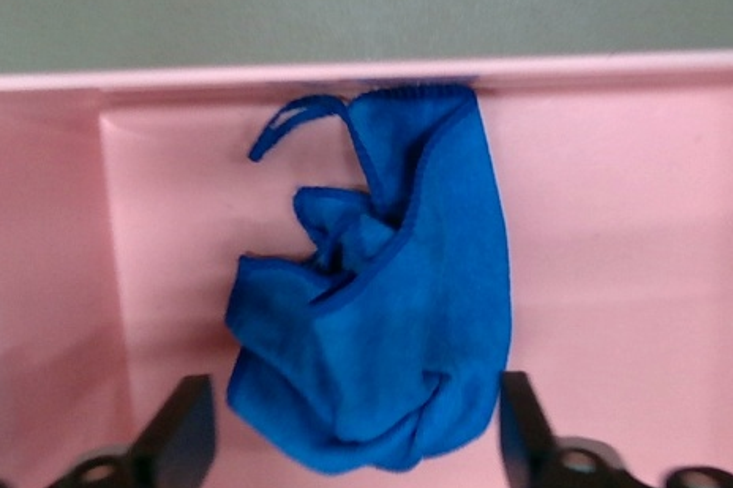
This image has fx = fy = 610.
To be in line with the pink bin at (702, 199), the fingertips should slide 15.3 cm to the right.
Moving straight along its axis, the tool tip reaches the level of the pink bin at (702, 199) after 11.9 cm.
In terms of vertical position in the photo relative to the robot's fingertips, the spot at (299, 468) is further down.
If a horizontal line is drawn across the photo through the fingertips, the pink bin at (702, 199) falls above it.
